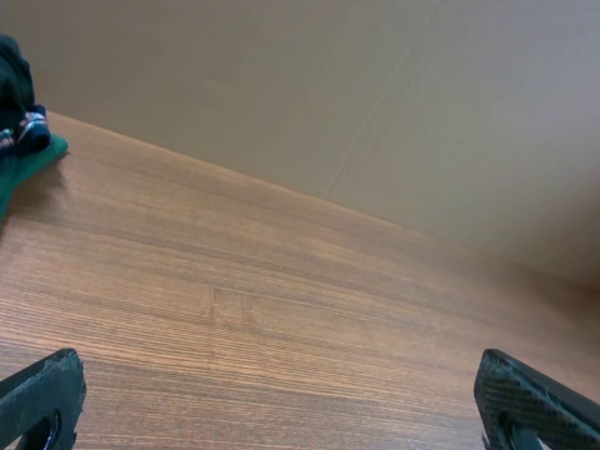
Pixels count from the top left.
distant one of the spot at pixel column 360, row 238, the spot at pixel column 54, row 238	spot at pixel column 360, row 238
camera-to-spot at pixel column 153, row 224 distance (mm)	421
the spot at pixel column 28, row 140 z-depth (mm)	371
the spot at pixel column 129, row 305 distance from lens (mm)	317
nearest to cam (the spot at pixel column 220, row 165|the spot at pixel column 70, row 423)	spot at pixel column 70, row 423
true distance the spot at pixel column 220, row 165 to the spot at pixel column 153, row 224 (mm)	214
